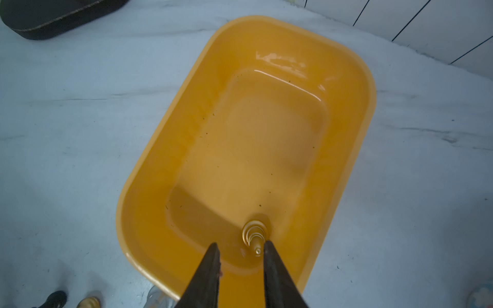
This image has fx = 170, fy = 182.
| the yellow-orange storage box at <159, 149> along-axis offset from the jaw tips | 8.9 cm |
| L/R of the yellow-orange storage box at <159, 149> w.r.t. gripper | Left |
